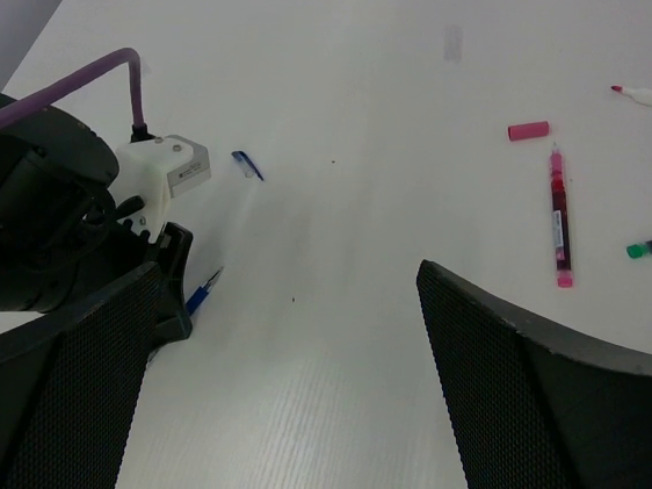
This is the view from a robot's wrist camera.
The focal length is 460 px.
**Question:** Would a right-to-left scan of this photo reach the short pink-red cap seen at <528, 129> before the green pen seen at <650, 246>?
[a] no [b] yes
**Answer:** a

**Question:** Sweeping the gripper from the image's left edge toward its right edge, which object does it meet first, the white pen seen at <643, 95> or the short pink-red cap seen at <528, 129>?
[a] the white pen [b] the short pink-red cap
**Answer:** b

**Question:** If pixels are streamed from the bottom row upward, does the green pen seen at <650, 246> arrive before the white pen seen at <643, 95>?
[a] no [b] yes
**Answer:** b

